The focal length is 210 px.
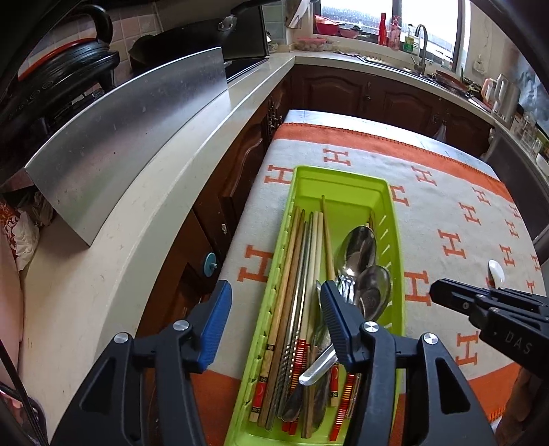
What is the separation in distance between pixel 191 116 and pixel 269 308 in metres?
0.255

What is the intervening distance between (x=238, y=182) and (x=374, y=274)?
0.948 feet

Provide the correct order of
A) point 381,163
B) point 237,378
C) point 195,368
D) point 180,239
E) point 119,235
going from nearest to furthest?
point 195,368 < point 119,235 < point 237,378 < point 180,239 < point 381,163

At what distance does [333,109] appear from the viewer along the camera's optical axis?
0.799m

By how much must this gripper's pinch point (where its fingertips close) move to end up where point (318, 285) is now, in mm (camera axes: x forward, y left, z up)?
(65, -43, -16)

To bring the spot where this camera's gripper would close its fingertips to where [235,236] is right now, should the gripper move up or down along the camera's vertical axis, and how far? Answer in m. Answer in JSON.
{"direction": "up", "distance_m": 0.030}

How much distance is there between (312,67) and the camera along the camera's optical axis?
66.7 cm

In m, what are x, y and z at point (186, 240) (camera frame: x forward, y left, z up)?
(0.228, 0.100, -0.009)

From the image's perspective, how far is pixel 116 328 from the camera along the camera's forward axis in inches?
3.97

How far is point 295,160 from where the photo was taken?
0.325 metres

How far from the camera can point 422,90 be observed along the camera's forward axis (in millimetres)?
587

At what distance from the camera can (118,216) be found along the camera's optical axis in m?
0.140

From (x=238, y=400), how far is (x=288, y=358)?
0.062 m

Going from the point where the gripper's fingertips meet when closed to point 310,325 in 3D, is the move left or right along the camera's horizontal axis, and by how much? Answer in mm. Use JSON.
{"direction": "right", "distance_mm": 33}

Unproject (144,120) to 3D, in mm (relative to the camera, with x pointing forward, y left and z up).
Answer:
(159, 128, 111)

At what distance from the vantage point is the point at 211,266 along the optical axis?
0.972 ft

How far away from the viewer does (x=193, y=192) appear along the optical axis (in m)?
0.189

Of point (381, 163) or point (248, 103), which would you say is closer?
point (248, 103)

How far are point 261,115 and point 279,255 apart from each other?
1.237 ft

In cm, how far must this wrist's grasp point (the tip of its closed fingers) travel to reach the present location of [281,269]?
6.8

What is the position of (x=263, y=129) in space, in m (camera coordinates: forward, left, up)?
(0.471, 0.025, 0.250)

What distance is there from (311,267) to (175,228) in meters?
0.134

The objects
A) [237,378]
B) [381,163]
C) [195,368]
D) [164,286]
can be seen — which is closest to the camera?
[195,368]

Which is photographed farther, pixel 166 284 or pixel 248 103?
pixel 248 103

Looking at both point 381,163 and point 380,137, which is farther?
point 380,137

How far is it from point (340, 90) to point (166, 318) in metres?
0.962

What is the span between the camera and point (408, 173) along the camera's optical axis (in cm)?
30.8
